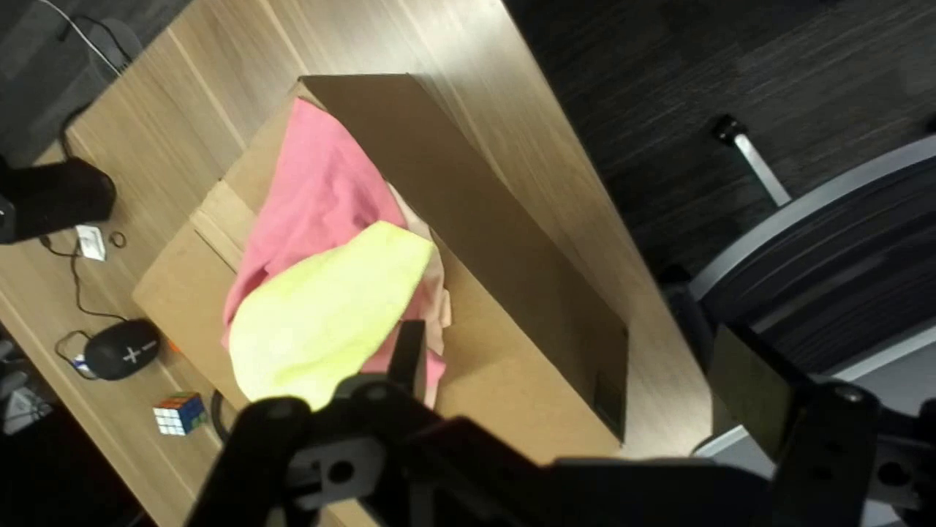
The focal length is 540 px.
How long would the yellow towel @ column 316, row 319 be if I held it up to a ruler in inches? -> 7.9
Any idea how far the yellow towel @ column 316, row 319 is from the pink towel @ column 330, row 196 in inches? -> 4.2
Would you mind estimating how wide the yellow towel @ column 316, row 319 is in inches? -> 4.1
